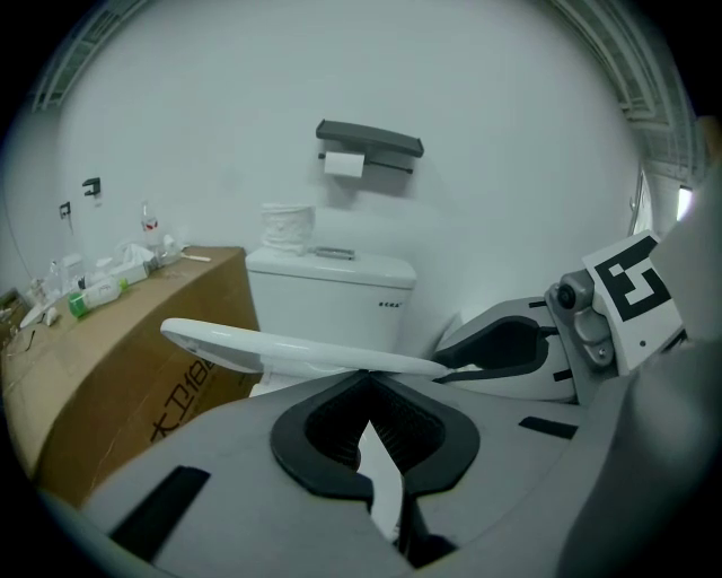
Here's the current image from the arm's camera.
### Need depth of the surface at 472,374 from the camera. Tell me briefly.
Roughly 10.8 centimetres from the viewpoint.

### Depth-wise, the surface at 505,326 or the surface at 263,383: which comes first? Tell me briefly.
Should be the surface at 505,326.

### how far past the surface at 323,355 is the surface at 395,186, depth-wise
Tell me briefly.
by 40.9 centimetres

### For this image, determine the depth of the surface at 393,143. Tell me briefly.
About 36.0 centimetres from the camera.

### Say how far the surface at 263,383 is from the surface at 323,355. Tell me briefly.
roughly 40.9 centimetres

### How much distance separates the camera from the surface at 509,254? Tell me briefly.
61.1 centimetres or so.

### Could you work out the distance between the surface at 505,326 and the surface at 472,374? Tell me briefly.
Roughly 5.5 centimetres.

